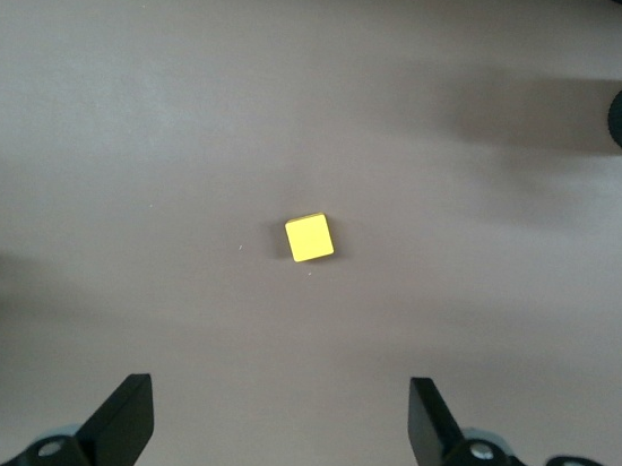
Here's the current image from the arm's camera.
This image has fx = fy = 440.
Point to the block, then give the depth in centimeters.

<311, 239>, 53.5 centimetres

